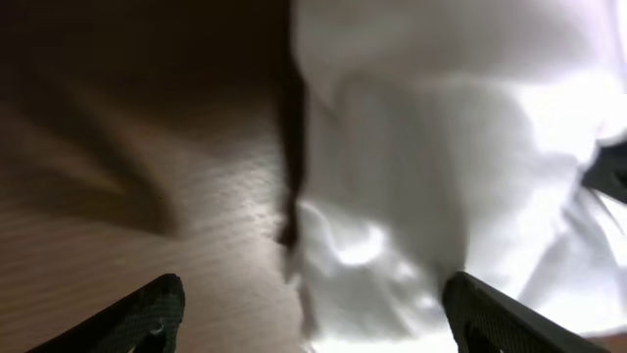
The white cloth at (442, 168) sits 9.9 cm from the camera.
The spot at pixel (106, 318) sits 6.4 cm from the camera.
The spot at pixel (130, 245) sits 10.7 cm from the camera.
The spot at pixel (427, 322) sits 11.5 cm from the camera.
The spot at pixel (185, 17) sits 8.3 cm from the camera.
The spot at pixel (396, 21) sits 8.6 cm from the camera.
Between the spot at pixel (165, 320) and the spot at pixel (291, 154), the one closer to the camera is the spot at pixel (165, 320).
